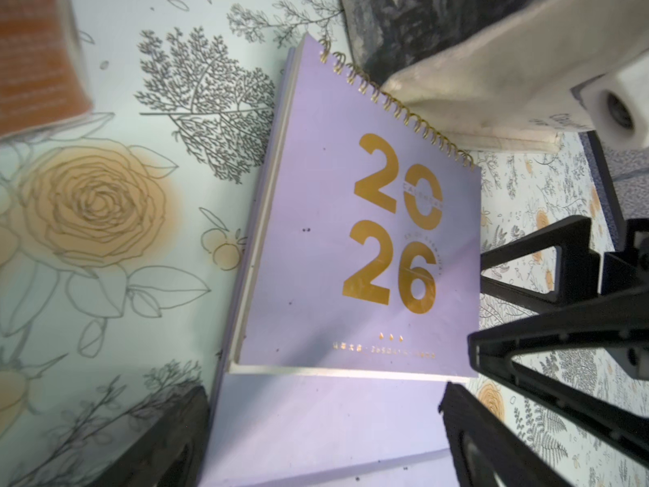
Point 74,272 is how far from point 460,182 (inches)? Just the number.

7.9

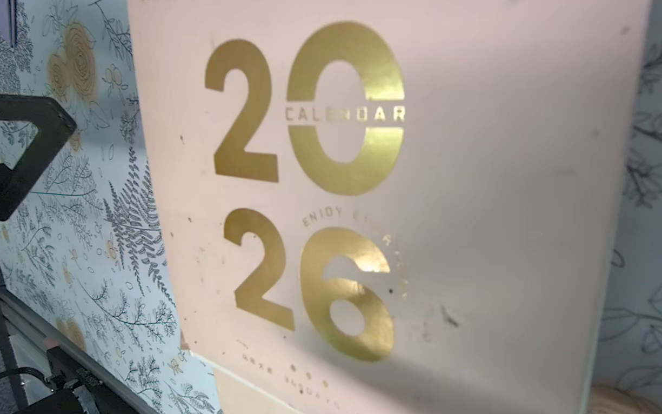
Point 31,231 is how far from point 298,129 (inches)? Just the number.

16.9

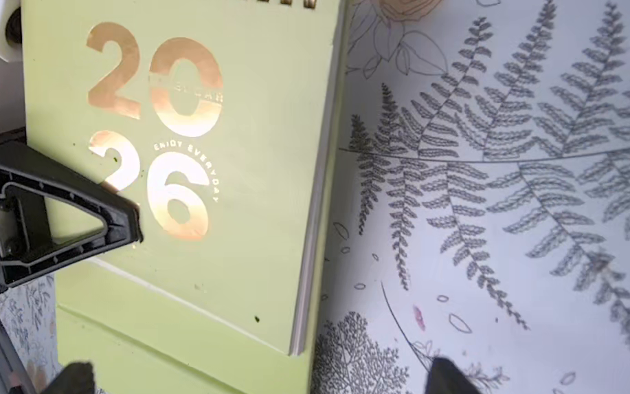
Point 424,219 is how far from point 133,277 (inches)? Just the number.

5.3

